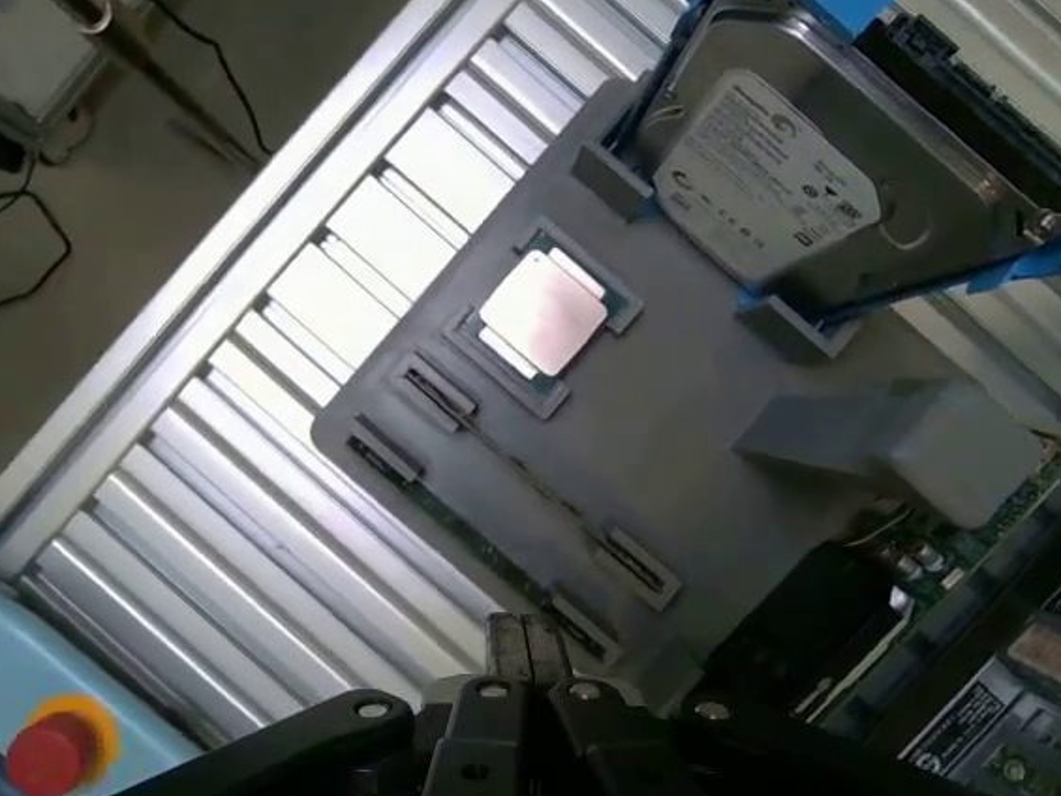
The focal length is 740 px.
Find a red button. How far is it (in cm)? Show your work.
Pixel: (51, 755)
Opposite edges: (26, 729), (80, 783)
Size in pixels = √((80 − 26)² + (783 − 729)²) = 76 px
Real size ≈ 2.9 cm
Depth = focal length × real size / size in pixels = 740 × 2.9 / 76 = 28.2 cm
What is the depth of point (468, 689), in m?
0.110
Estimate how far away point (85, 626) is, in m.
0.334
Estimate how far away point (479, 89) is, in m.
0.327
